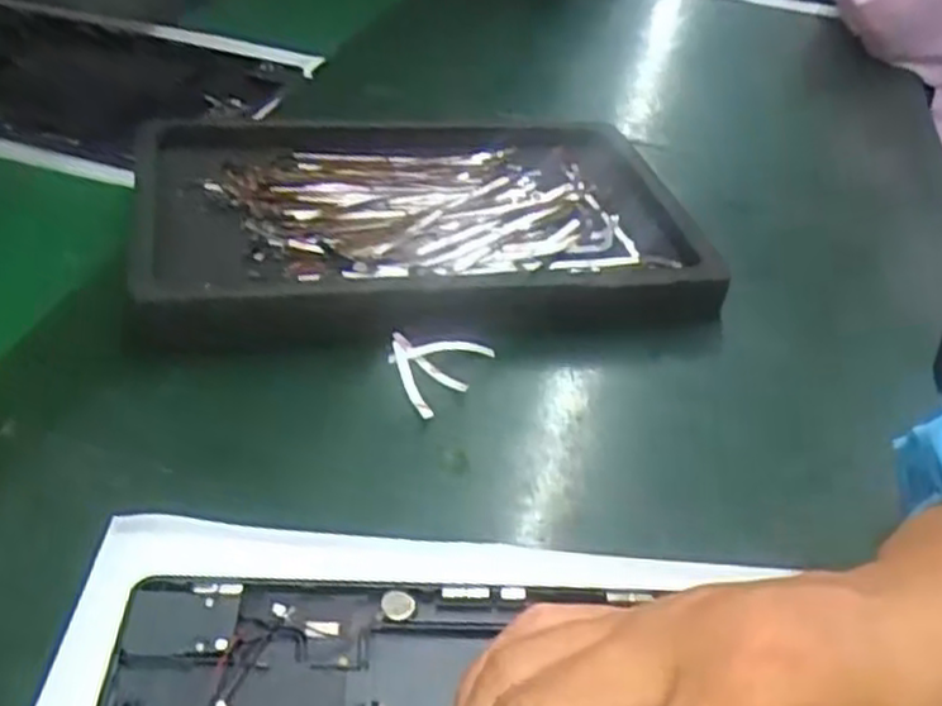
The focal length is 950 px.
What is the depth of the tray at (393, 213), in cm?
42.9
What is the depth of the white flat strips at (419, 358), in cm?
35.9
